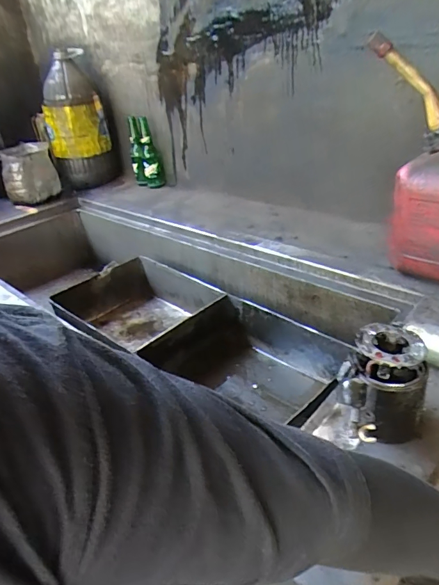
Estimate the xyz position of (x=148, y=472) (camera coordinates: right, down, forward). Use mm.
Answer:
(-31, 78, 181)

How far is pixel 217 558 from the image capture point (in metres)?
0.212

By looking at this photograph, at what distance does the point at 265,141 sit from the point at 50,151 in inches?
32.76

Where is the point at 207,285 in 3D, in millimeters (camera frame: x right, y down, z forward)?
(-30, -16, 1004)

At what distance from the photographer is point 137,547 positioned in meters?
0.179

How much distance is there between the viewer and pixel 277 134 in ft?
3.828

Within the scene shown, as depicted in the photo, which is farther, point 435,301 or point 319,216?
point 319,216

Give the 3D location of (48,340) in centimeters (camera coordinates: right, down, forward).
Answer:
(-7.1, 2.0, 17.3)

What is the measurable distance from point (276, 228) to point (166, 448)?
0.893 metres

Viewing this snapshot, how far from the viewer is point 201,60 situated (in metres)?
1.155

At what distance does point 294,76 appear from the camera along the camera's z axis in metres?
0.966

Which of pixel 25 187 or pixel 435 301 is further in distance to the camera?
pixel 25 187

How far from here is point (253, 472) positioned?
21.7cm

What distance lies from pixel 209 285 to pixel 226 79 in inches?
21.81

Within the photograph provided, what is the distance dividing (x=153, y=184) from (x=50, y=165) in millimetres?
371

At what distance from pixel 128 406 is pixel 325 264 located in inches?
28.72

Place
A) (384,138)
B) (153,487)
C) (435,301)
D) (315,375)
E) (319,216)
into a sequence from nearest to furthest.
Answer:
(153,487) → (435,301) → (315,375) → (384,138) → (319,216)

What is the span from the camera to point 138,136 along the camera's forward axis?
1469mm

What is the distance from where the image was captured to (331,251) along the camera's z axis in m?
0.894

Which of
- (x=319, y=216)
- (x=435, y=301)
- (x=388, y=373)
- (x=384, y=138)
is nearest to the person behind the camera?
(x=388, y=373)

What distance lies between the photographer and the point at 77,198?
4.936 ft

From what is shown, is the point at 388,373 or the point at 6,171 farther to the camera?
the point at 6,171

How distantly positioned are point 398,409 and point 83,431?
1.267 feet
